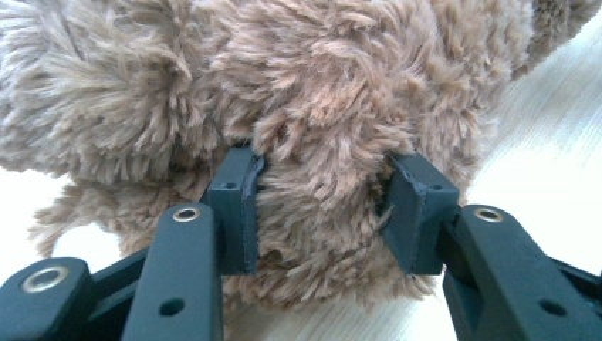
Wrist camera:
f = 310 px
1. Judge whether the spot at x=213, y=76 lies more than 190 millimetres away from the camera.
Nope
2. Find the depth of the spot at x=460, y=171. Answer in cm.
10.4 centimetres
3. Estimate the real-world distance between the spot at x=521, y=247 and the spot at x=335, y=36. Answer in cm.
6.7 centimetres
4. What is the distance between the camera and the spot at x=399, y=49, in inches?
3.4 inches
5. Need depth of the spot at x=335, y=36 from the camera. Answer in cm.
8.5 centimetres
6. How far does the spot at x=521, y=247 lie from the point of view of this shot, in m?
0.060 metres
